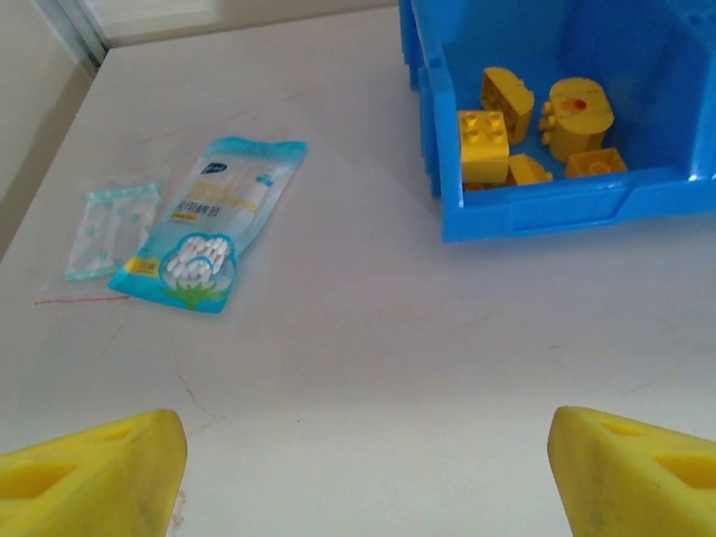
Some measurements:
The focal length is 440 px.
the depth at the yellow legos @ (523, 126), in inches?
Roughly 13.4 in from the viewpoint.

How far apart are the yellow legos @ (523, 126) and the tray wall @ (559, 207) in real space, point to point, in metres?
Close to 0.105 m.

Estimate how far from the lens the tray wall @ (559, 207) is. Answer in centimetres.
The depth is 26.6 cm.

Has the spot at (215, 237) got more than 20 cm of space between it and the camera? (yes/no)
Yes

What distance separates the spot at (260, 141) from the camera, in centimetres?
40.1 cm or so.

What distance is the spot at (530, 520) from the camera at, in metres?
0.219 m, roughly.

